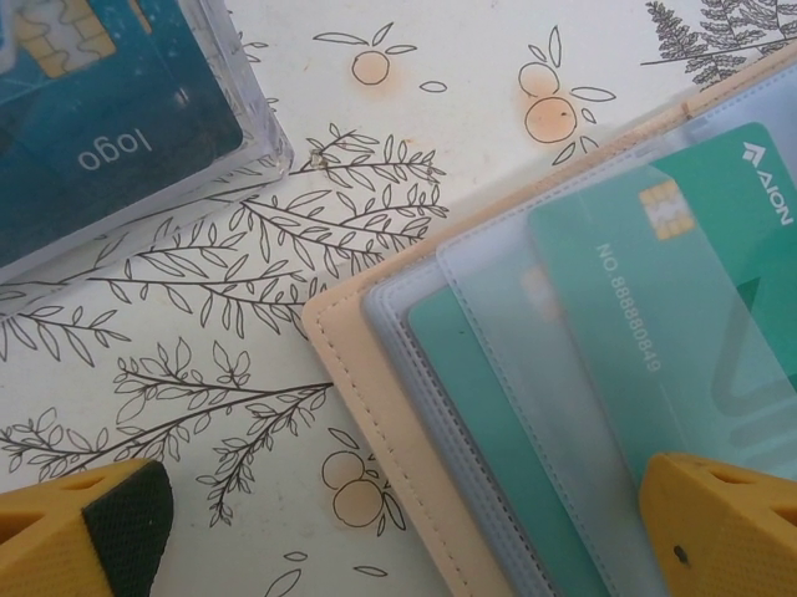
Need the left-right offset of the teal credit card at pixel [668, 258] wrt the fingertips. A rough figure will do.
Right by 5cm
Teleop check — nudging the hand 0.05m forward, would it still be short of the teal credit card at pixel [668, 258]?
Nope
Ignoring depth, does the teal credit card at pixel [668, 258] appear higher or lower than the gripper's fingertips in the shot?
Higher
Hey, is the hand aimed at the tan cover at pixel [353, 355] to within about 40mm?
Yep
